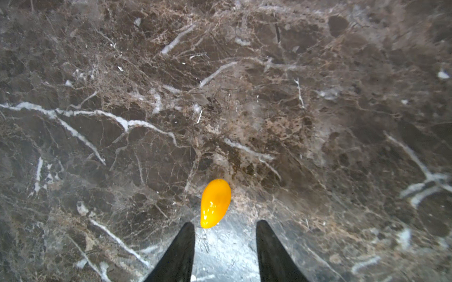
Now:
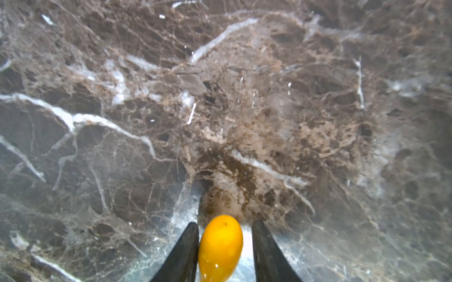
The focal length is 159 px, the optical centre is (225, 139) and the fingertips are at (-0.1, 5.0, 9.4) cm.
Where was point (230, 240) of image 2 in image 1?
[221, 189]
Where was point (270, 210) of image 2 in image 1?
[251, 178]
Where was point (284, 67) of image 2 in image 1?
[254, 86]
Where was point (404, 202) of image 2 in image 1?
[340, 168]
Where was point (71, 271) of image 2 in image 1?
[114, 231]
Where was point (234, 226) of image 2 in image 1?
[225, 183]
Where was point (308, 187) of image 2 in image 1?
[274, 161]
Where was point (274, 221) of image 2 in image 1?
[254, 186]
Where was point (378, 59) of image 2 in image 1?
[308, 79]
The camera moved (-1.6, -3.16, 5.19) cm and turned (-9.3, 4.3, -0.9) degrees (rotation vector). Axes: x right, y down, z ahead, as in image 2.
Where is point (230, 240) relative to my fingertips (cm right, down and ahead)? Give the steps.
Same point in image 1: (221, 189)
Lens distortion: small
Without the rotation = (221, 189) rotated by (9.3, -4.3, 0.9) degrees = (209, 162)
Shift in y = 162 − 240 = -78 px
Pixels from centre = 162 − 139 = 23 px
Depth = (focal length × move down − pixels from centre × move ahead) / shift = (159 × (-3.16) − 23 × 5.19) / (-78) = (-502.44 − 119.37) / (-78) = -621.81 / (-78) = 8.0 cm
Right of the camera ≈ 0.2 cm
Down from the camera ≈ 4.7 cm
Offset = (right, down, depth) − fingertips = (0.2, 4.7, 8.0) − (-0.1, 5.0, 9.4) = (0.3, -0.3, -1.4) cm
Between the fingers? yes
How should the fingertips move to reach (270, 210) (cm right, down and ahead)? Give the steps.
Same point in image 1: (251, 178)
Lens distortion: small
Without the rotation = (251, 178) rotated by (9.3, -4.3, 0.9) degrees = (238, 152)
Shift in y = 152 − 210 = -58 px
Pixels from centre = 152 − 139 = 13 px
Depth = (focal length × move down − pixels from centre × move ahead) / shift = (159 × (-3.16) − 13 × 5.19) / (-58) = (-502.44 − 67.47) / (-58) = -569.91 / (-58) = 9.8 cm
Right of the camera ≈ 2.8 cm
Down from the camera ≈ 4.1 cm
Offset = (right, down, depth) − fingertips = (2.8, 4.1, 9.8) − (-0.1, 5.0, 9.4) = (2.9, -0.9, 0.4) cm
Between the fingers? maybe
